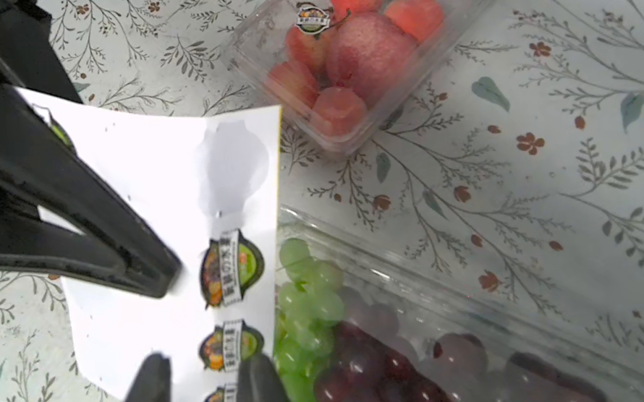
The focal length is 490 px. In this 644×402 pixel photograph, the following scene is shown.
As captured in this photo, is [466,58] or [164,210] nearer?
[164,210]

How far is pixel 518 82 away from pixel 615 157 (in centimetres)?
7.7

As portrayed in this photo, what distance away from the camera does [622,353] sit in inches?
13.09

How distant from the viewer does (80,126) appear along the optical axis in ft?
0.357

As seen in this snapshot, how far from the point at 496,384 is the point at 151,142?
22.3 centimetres

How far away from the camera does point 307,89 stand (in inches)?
13.33

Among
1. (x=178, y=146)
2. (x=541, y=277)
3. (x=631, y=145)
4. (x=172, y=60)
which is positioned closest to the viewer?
(x=178, y=146)

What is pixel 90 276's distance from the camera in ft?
0.396

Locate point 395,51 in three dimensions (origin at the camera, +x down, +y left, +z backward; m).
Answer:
(-0.094, -0.047, -0.331)

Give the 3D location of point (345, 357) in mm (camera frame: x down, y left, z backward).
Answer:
(74, -8, -285)

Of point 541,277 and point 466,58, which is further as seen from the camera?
point 466,58

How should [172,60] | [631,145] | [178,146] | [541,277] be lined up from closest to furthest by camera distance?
[178,146] → [541,277] → [631,145] → [172,60]

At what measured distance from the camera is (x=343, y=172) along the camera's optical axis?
386 millimetres

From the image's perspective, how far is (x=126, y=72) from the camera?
0.442 meters

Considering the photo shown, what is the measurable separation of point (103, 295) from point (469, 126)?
12.58 inches

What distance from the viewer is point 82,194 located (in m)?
0.110

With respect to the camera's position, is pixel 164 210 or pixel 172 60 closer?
pixel 164 210

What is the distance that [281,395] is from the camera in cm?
8.8

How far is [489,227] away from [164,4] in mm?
360

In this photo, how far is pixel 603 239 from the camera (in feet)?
1.171

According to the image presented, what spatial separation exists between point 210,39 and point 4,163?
0.378 metres

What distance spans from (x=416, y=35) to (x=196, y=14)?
0.236 meters

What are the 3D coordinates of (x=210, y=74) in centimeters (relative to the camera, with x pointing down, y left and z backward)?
(-11.0, 10.5, -43.4)
